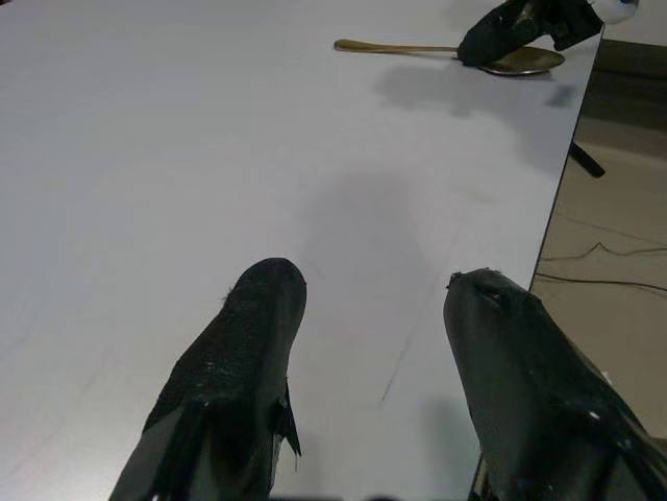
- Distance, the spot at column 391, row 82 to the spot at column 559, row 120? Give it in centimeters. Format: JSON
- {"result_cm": 12.9}
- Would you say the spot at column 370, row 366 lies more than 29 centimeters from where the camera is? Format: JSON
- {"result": false}
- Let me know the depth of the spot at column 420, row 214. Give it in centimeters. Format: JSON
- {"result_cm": 24.9}
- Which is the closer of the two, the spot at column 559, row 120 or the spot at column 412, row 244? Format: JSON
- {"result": "spot at column 412, row 244"}
